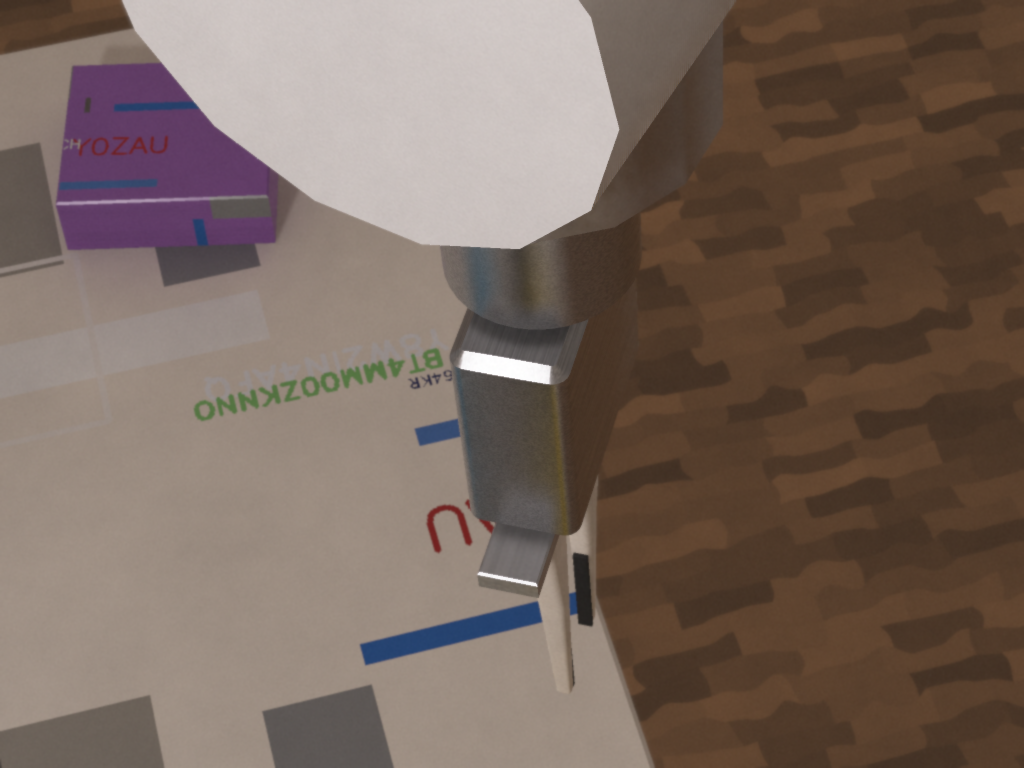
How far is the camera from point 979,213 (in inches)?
85.06

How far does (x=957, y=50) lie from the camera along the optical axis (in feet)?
7.503

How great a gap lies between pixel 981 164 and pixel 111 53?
1351 millimetres

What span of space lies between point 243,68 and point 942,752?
4.904 ft

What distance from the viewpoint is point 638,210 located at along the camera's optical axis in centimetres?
46.5

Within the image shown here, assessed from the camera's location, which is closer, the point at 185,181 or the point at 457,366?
the point at 457,366

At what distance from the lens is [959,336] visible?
207.5 cm

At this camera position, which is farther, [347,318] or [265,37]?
[347,318]

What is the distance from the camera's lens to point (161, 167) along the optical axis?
0.919 meters

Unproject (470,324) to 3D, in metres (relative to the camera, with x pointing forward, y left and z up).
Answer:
(0.517, 0.009, 0.013)

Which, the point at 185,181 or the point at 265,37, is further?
the point at 185,181

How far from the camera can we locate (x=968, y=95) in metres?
2.251

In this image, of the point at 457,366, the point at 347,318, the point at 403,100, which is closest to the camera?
the point at 403,100

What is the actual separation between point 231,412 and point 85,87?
162 mm

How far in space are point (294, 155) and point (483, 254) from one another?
2.64 inches

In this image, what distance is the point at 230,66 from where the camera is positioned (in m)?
0.431

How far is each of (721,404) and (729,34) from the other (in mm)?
458

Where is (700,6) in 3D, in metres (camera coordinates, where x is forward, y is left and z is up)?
(0.403, -0.033, 0.066)

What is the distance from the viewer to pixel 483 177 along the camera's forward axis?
0.417 meters

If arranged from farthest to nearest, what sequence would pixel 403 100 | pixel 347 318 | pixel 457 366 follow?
pixel 347 318
pixel 457 366
pixel 403 100

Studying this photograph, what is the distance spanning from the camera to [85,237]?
926 millimetres

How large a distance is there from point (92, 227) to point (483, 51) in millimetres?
555

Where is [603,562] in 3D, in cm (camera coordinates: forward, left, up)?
(194.0, -7.7, -15.0)
